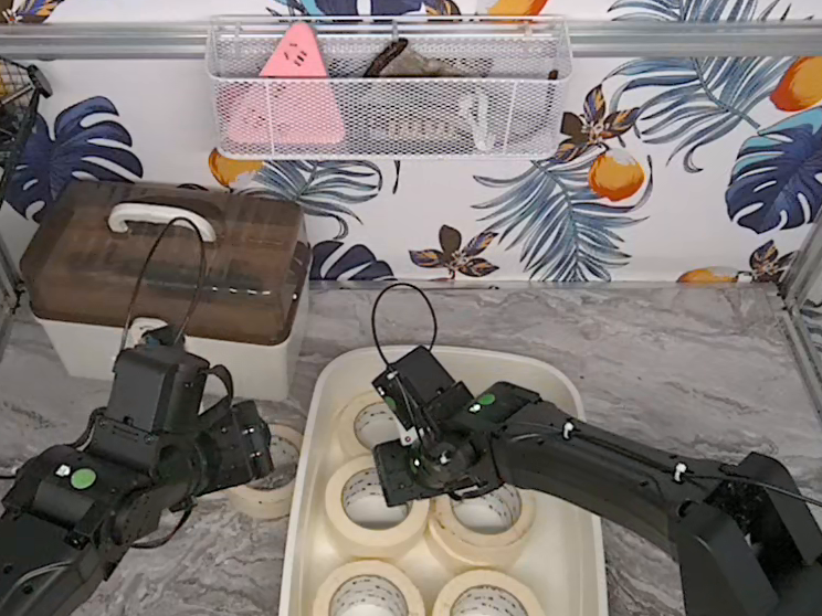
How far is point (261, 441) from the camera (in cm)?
70.6
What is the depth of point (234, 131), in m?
0.918
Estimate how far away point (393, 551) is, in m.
0.939
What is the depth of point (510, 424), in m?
0.671
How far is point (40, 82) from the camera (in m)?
0.944
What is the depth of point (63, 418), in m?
1.083
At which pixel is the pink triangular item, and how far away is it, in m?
(293, 106), 0.886 m
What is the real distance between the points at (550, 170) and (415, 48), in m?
0.279
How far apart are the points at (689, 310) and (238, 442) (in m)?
0.793
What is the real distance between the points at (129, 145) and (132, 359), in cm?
60.4
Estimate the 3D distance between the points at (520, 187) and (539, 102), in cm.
18.6
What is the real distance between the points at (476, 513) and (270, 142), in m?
0.496
